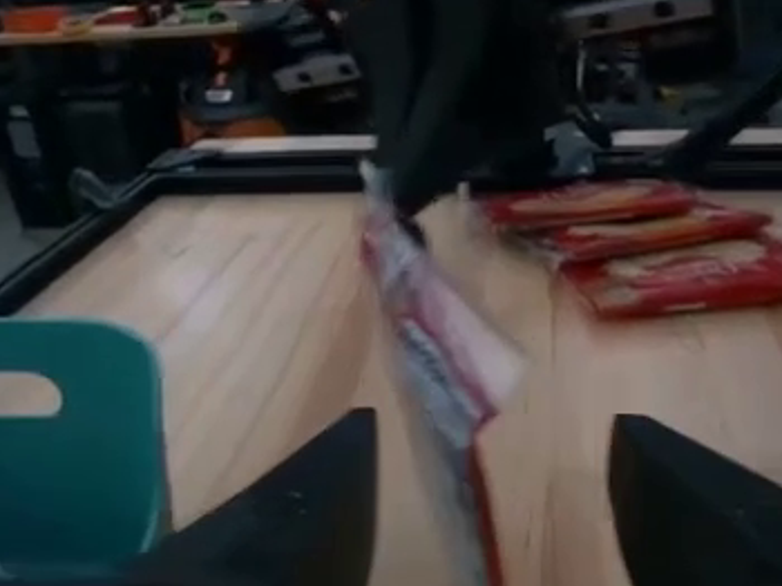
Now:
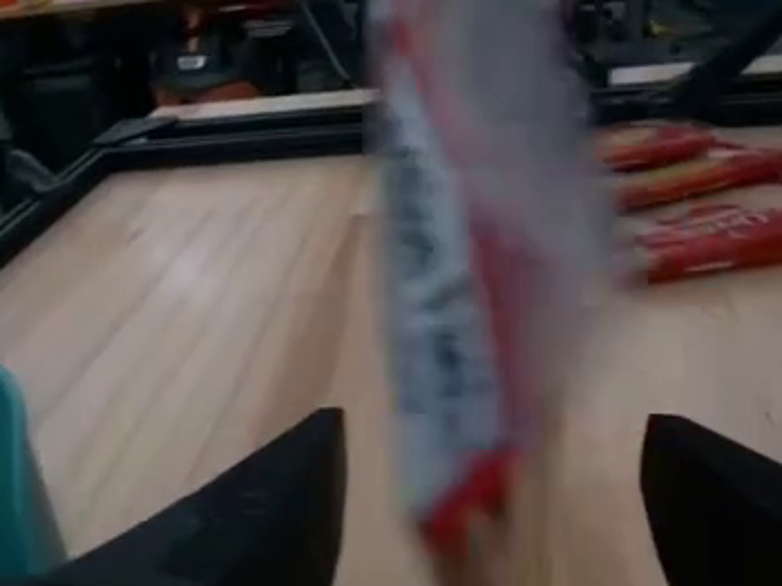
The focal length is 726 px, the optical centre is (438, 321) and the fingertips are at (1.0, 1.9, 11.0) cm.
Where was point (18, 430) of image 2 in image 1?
[156, 384]
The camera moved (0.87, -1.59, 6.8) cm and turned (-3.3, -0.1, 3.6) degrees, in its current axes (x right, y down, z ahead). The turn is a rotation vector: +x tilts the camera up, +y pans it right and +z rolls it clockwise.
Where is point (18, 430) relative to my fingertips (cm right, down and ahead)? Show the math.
Match in image 1: (156, 384)
Lens distortion: small
With the camera's turn undone = (156, 384) rotated by (3.3, 0.1, -3.6) degrees = (162, 359)
Shift in x = 162 − 18 = 144 px
Pixels from centre = 162 − 438 = -276 px
Depth = (focal length × move right − pixels from centre × move ahead) / shift = (726 × 0.87 − (-276) × 6.8) / 144 = (631.62 − (-1876.8)) / 144 = 2508.42 / 144 = 17.4 cm
Right of the camera = (x − centre x) × depth / focal length = (18 − 438) × 17.4 / 726 = -10.1 cm
Down from the camera = (y − centre y) × depth / focal length = (430 − 321) × 17.4 / 726 = 2.6 cm
From the fingertips = (right, down, depth) − fingertips = (-10.1, 2.6, 17.4) − (1.0, 1.9, 11.0) = (-11.1, 0.7, 6.4) cm
Between the fingers? no
